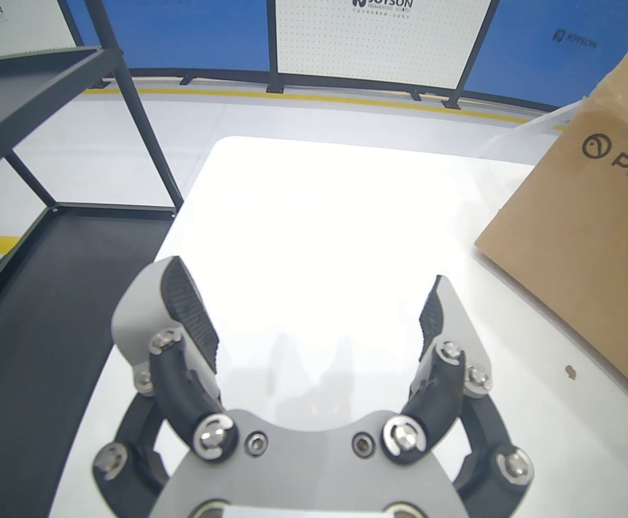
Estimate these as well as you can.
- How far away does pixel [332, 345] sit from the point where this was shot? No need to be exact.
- About 0.2 meters.
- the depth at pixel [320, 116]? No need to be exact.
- About 1.9 meters.
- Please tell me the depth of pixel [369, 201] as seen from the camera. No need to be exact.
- About 0.3 meters.
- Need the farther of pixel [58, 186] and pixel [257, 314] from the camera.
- Pixel [58, 186].
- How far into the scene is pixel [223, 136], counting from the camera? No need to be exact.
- About 1.6 meters.
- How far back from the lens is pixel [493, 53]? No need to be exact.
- About 1.9 meters.
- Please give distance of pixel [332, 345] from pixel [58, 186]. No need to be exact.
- About 1.7 meters.
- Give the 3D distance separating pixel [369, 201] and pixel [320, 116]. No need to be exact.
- About 1.8 meters.
